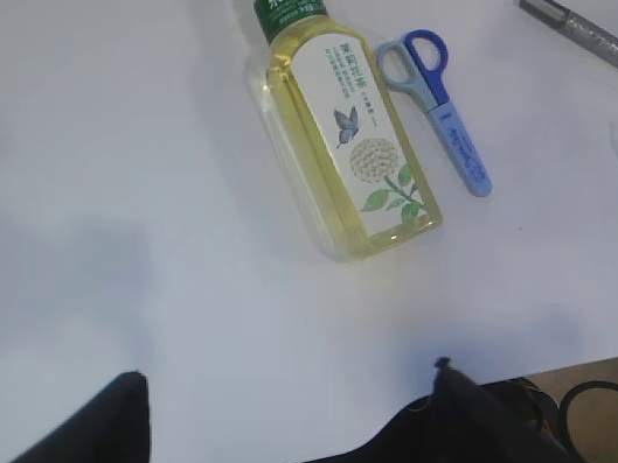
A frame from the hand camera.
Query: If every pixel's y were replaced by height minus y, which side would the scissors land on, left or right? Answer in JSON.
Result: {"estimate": "right"}
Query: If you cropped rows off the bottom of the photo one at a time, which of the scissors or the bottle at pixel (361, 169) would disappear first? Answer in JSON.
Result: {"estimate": "the bottle"}
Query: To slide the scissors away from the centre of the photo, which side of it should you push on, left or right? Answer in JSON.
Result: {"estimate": "left"}
